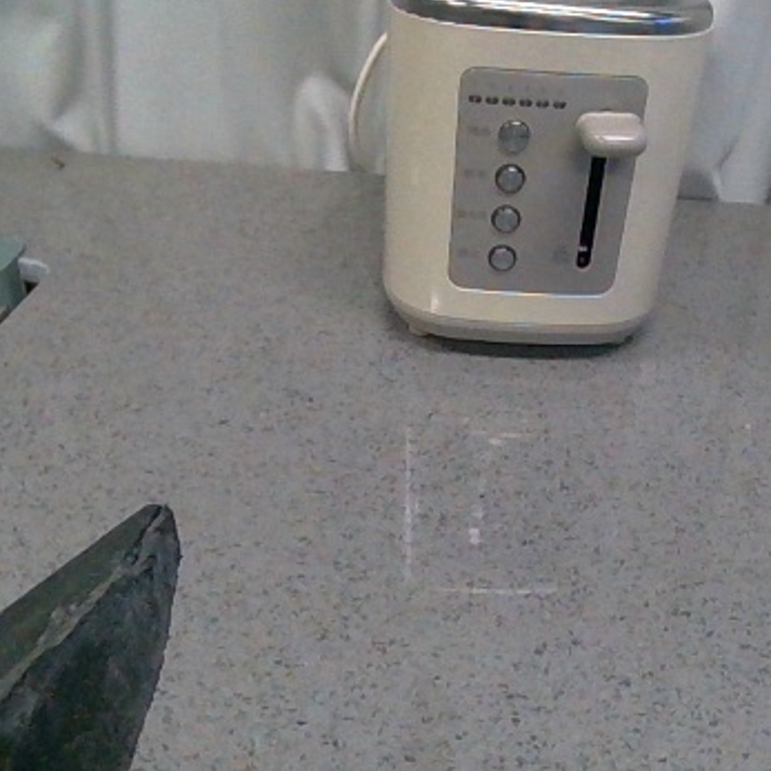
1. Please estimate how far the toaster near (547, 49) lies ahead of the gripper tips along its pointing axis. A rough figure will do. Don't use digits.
Three hundred thirty-one millimetres
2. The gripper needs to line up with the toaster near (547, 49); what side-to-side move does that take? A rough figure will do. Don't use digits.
Right: thirty-one millimetres
